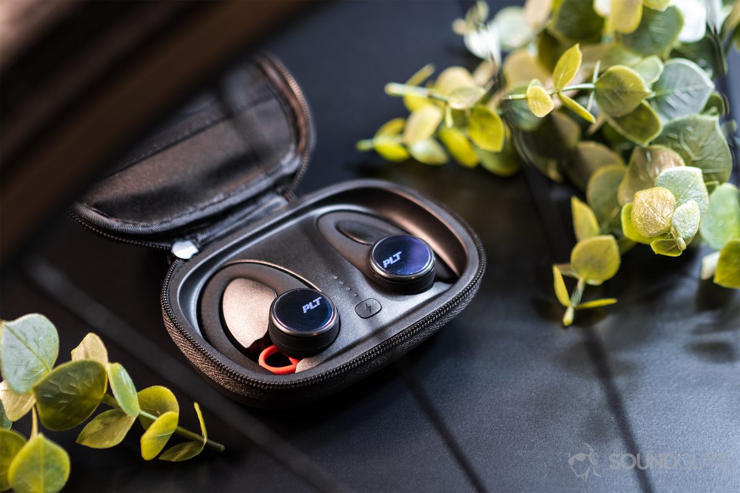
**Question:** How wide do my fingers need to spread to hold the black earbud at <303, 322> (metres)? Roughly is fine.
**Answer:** 0.02 m

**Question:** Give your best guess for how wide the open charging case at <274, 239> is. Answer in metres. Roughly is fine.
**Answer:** 0.09 m

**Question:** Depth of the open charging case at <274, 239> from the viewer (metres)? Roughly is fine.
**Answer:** 0.35 m

